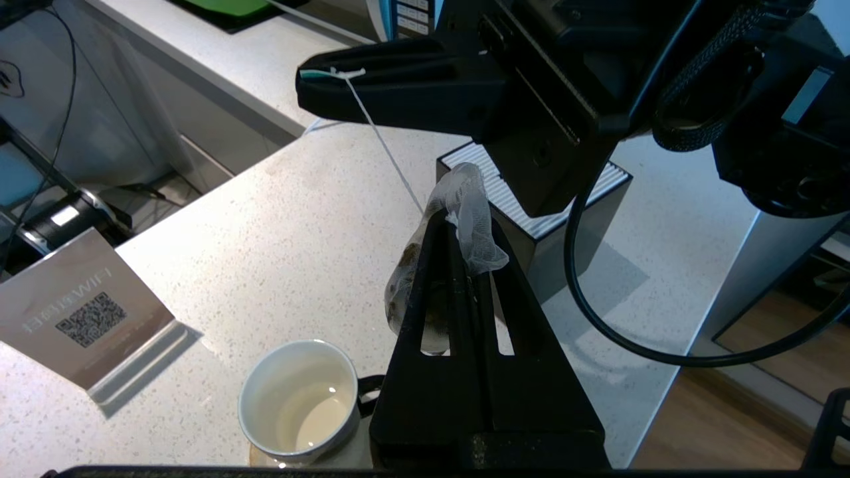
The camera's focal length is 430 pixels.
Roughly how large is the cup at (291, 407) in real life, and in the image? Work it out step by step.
True span ≈ 9.1 cm
Endpoints: (244, 435), (355, 370)
Span in pixels = √((355 - 244)² + (435 - 370)²) = 129 px
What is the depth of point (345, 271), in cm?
51.4
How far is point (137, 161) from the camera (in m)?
1.49
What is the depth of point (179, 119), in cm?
120.1
